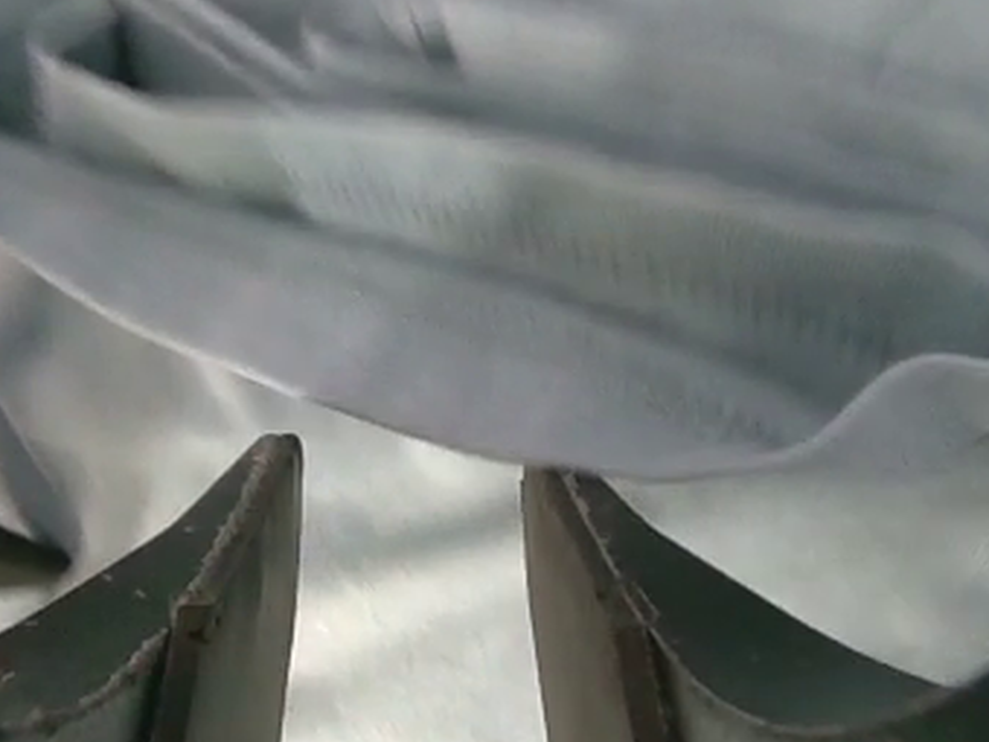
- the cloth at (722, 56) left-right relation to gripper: right
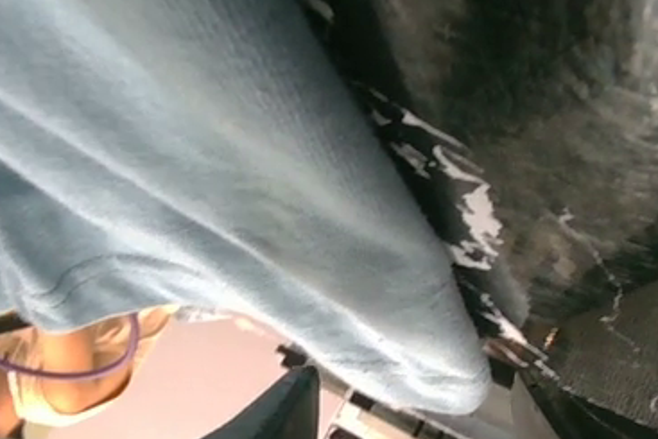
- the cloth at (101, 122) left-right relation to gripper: left
